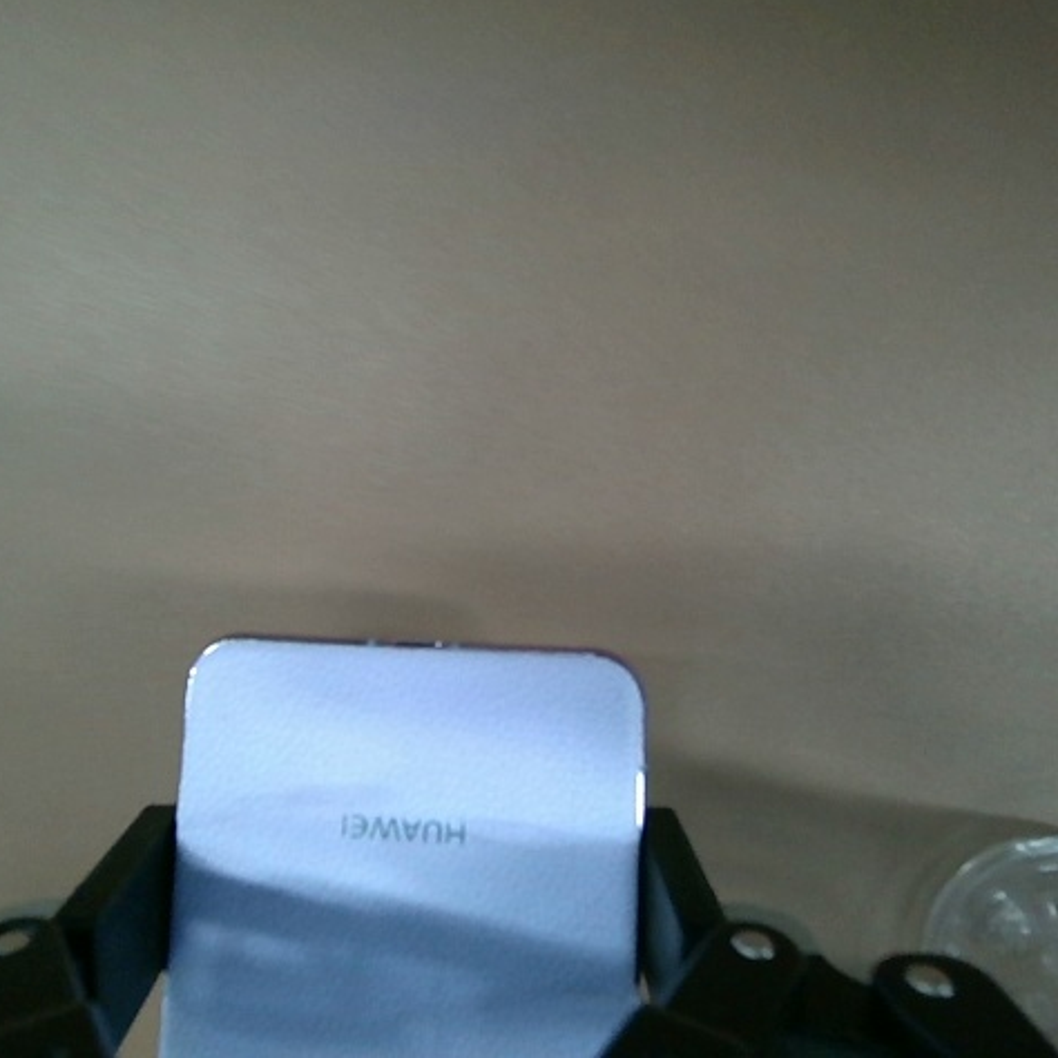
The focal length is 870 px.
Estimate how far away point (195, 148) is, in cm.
19.3
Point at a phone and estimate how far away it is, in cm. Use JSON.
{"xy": [411, 818], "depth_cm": 13.9}
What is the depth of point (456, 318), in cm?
19.3
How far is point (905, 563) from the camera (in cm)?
19.2
